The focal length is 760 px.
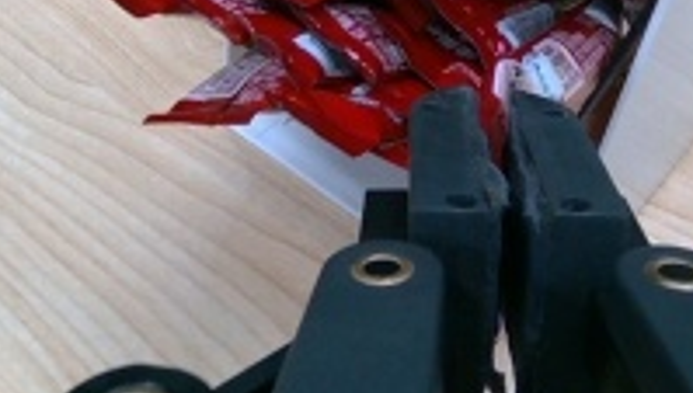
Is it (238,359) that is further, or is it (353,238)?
(353,238)

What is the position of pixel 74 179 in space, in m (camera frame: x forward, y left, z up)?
(0.275, 0.094, 0.007)

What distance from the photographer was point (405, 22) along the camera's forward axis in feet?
0.546

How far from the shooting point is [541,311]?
0.081 m

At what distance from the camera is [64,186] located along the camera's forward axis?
27.4 centimetres

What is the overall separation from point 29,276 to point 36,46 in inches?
4.47

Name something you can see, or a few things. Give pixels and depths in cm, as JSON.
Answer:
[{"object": "red packets", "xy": [349, 8], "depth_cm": 16.6}]

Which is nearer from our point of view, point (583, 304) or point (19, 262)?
point (583, 304)

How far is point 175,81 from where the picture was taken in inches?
11.86

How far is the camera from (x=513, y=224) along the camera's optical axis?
9.0cm

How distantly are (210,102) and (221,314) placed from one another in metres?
0.094

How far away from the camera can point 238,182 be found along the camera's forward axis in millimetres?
268

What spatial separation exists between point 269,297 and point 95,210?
0.071 m

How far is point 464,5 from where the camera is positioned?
15.2 centimetres

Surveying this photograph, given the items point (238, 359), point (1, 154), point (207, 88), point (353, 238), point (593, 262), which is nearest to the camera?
point (593, 262)

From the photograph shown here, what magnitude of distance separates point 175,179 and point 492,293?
7.99 inches

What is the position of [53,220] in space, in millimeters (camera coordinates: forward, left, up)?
(265, 97, -7)

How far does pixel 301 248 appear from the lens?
0.817ft
